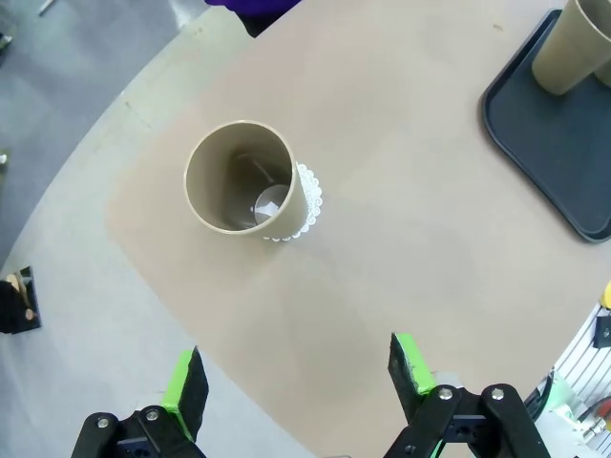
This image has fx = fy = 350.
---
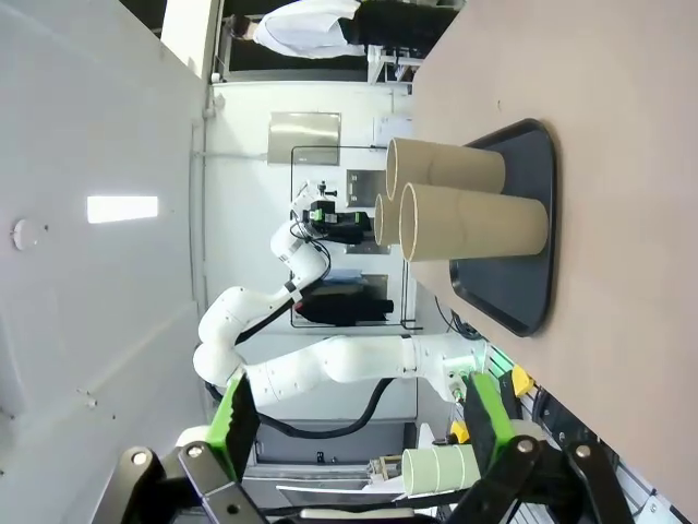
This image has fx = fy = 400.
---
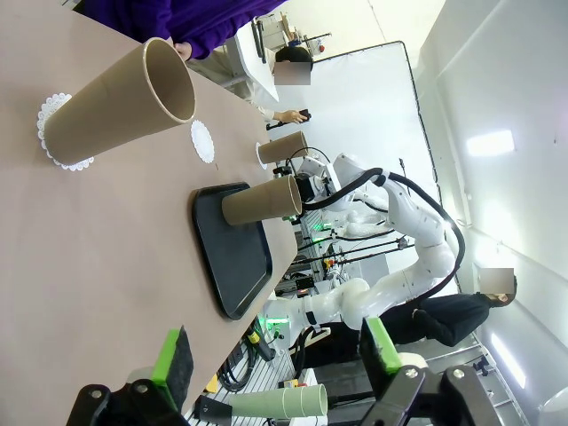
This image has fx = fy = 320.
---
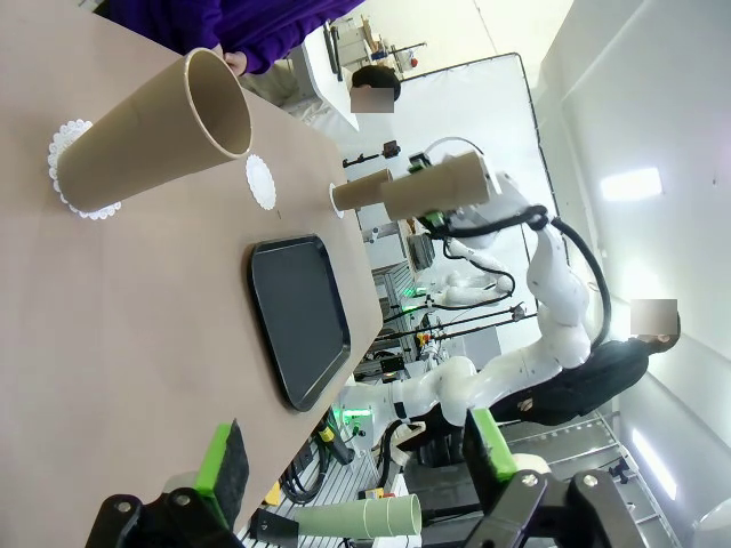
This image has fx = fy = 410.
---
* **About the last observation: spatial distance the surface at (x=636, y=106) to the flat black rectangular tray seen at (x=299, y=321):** 305.3 centimeters.
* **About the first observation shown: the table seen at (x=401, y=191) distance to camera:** 38.2 centimeters.
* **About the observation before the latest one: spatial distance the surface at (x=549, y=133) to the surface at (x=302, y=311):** 232.3 centimeters.
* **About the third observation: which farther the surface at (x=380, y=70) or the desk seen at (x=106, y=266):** The surface at (x=380, y=70).
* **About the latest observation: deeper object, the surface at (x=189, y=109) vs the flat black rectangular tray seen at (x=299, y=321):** The flat black rectangular tray seen at (x=299, y=321).
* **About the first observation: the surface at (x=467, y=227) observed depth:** 37.0 centimeters.
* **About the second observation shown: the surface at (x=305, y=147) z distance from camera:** 413.9 centimeters.
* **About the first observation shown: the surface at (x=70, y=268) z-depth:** 132.7 centimeters.
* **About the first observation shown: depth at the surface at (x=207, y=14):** 142.0 centimeters.
